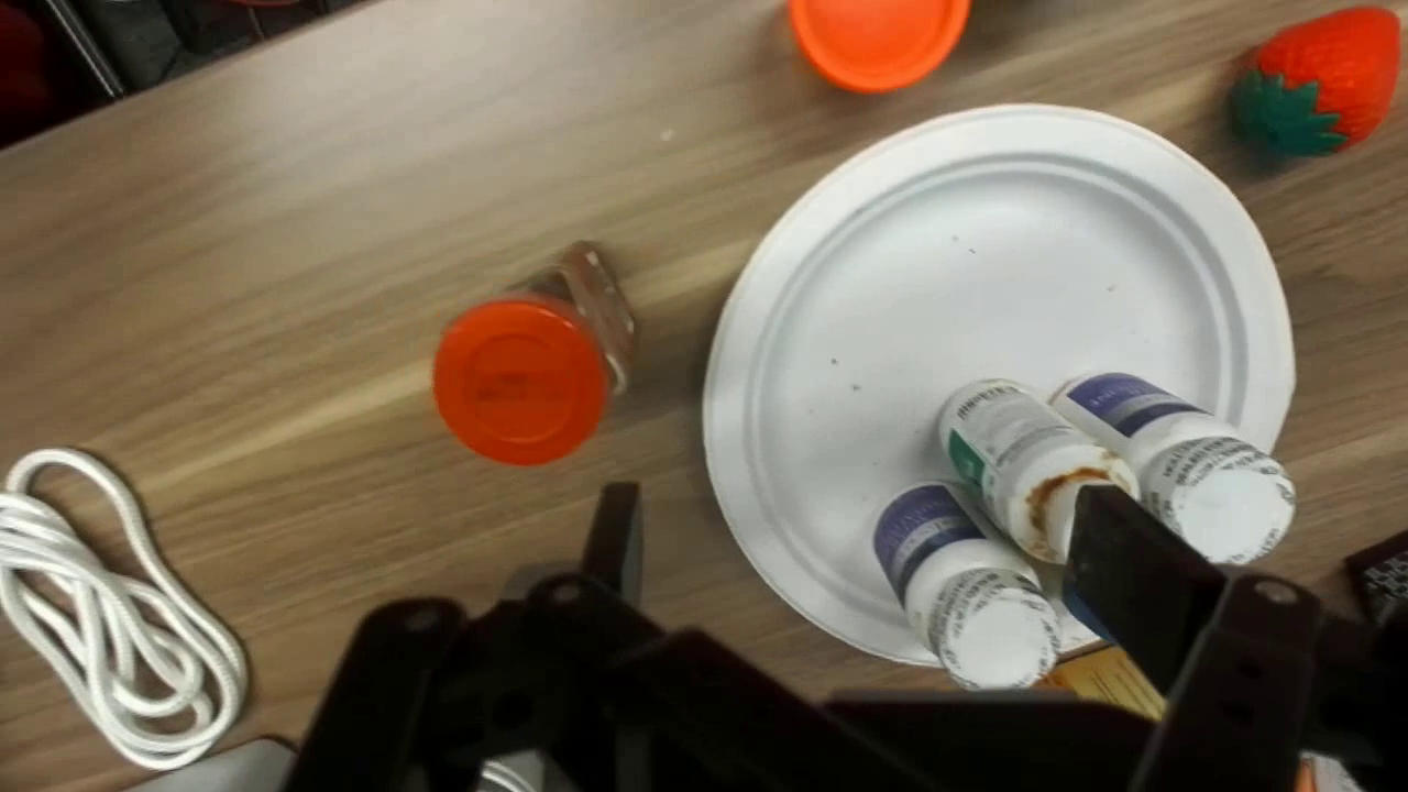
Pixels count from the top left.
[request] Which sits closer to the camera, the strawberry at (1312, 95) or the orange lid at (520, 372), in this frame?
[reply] orange lid
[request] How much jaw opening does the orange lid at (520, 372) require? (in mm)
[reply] 44
